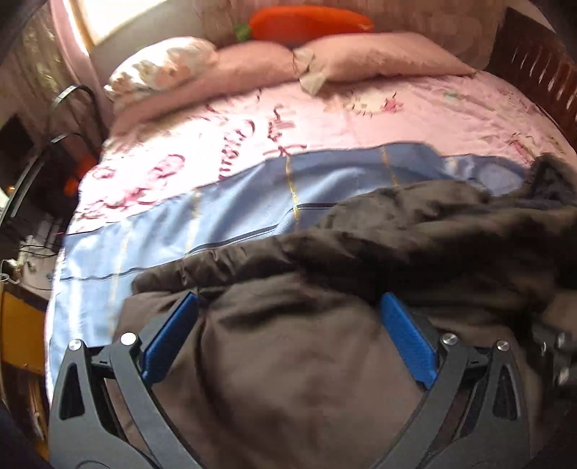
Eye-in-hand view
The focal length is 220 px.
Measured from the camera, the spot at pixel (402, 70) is 45.8 cm away.
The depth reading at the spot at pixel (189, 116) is 51.4 cm.
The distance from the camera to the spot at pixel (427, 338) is 6.5 cm.
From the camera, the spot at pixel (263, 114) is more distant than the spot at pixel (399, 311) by 35.8 cm.
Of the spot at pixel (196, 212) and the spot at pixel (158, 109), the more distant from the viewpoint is the spot at pixel (158, 109).
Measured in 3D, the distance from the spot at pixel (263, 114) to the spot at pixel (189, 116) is 24.0 cm.
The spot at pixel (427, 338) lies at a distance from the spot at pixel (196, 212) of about 31.3 cm.
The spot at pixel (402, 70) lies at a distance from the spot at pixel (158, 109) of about 75.2 cm.
